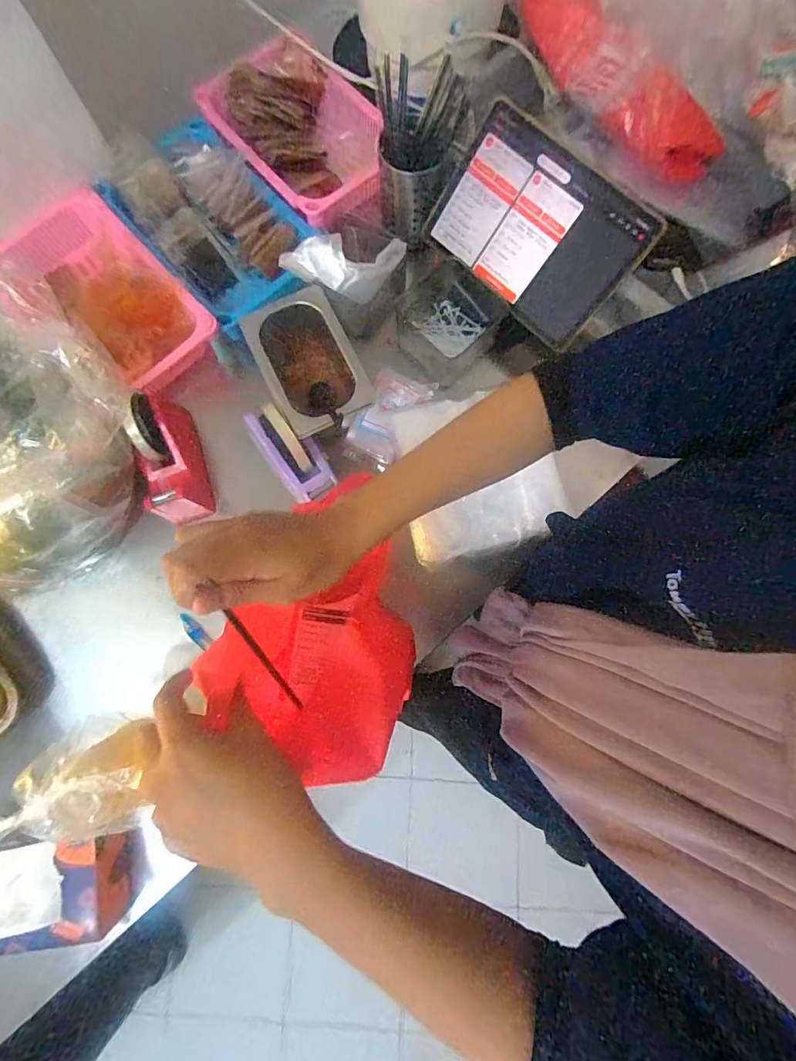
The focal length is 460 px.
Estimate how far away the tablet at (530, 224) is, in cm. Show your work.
Endpoints: (458, 167), (616, 288)
Real size ≈ 24.0 cm
Size in the image = √((616 - 458)² + (288 - 167)²) = 199 px
Distance = focal length × real size / size in the image = 460 × 24.0 / 199 = 55.5 cm
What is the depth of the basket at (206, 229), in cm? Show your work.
Endpoints: (134, 142), (283, 297)
Real size ≈ 29.8 cm
Size in the image = √((283 - 134)² + (297 - 142)²) = 215 px
Distance = focal length × real size / size in the image = 460 × 29.8 / 215 = 63.8 cm
